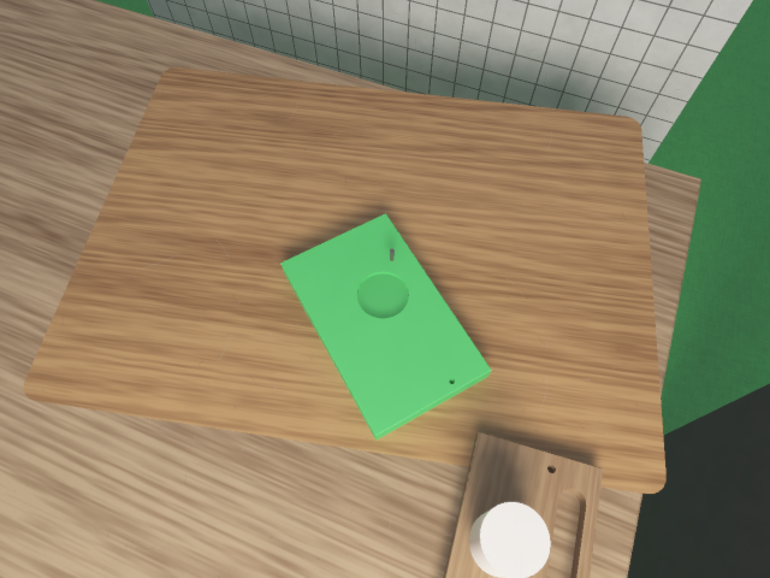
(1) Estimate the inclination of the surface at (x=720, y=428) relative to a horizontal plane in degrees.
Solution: 90 deg
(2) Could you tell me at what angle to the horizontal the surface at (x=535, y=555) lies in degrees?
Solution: 0 deg
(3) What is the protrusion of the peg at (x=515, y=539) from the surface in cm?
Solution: 5cm
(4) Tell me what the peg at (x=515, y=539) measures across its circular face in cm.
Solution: 4cm
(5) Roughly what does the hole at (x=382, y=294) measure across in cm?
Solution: 4cm
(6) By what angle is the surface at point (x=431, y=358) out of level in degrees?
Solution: 0 deg
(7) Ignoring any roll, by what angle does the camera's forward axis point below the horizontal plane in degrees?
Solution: 63 deg
